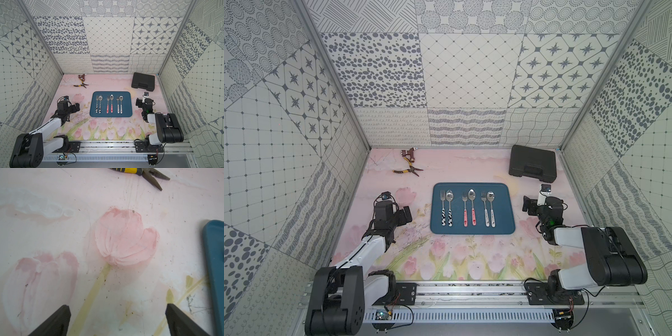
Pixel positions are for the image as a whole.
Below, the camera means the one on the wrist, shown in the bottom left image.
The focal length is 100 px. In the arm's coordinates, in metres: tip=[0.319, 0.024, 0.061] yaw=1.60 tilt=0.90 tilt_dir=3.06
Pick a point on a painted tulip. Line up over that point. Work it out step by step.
Painted tulip: at (123, 238)
Where the gripper would land: (114, 308)
Offset right in the image ≈ 0.015 m
Offset up in the image ≈ 0.100 m
Image right, in the arm's axes = (cos(yaw), sin(yaw)) = (cos(1.60), sin(1.60)) = (-0.029, 1.000)
Image up, in the arm's axes = (-sin(yaw), cos(yaw)) = (-1.000, -0.029)
Move = offset right × image right + offset up × image up = 0.015 × (-0.029, 1.000) + 0.100 × (-1.000, -0.029) = (-0.100, 0.012) m
Target = tip + move = (0.319, 0.024) + (-0.100, 0.012) = (0.219, 0.036) m
Length of the move = √((-0.100)² + 0.012²) = 0.101 m
Lined up before moving (within 0.02 m)? 0.101 ≥ 0.02, so no
